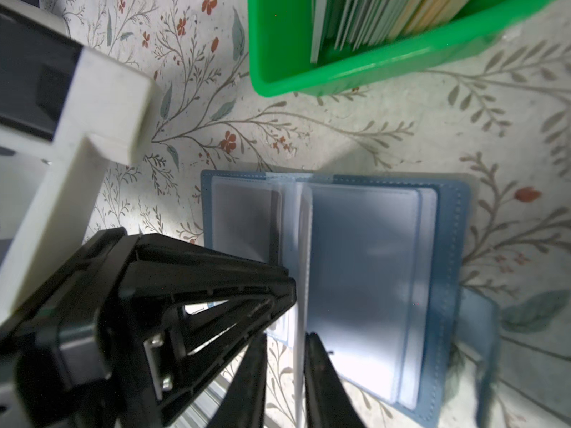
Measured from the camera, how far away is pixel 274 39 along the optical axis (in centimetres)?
10.5

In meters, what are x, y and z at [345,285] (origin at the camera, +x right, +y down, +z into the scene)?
(0.031, 0.035, 0.125)

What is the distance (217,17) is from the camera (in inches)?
6.60

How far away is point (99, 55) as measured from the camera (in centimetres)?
7.7

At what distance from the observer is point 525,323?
0.091m

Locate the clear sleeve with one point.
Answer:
(299, 240)

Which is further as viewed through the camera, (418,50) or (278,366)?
(278,366)

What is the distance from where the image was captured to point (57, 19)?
13.10 inches

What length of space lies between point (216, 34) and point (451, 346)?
22.4cm

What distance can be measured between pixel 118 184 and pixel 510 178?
34.5 cm

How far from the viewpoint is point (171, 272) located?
0.100m

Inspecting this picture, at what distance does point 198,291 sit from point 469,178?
12.0 centimetres

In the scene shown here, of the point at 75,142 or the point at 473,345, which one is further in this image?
the point at 473,345

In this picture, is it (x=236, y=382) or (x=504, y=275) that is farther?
(x=504, y=275)

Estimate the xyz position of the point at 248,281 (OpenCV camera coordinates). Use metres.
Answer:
(-0.018, 0.030, 0.115)

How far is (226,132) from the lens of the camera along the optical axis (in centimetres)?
17.4

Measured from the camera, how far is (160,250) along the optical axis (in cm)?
11.8

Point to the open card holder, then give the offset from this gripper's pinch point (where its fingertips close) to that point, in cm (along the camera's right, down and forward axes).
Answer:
(452,259), offset (6.9, -3.1, 0.2)

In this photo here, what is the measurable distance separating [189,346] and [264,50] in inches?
5.53
